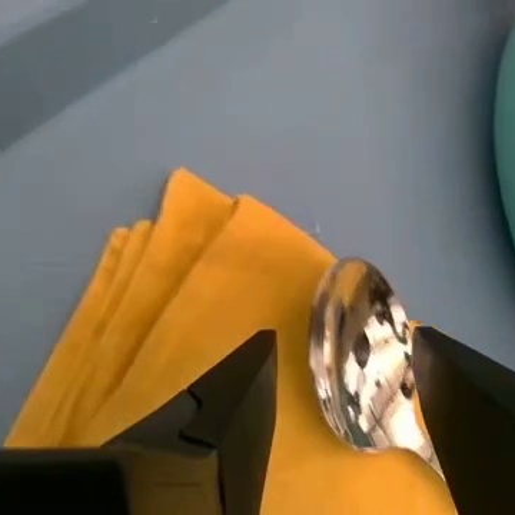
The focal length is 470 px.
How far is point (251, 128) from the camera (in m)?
0.15
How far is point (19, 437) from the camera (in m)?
0.10
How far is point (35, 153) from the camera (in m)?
0.11
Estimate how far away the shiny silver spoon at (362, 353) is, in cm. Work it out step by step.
True size ≈ 5.3 cm
Endpoints: (342, 259), (383, 449)
Size in the image = √((383 - 342)² + (449 - 259)²) = 194 px
Depth = focal length × true size / size in the image = 470 × 5.3 / 194 = 12.8 cm
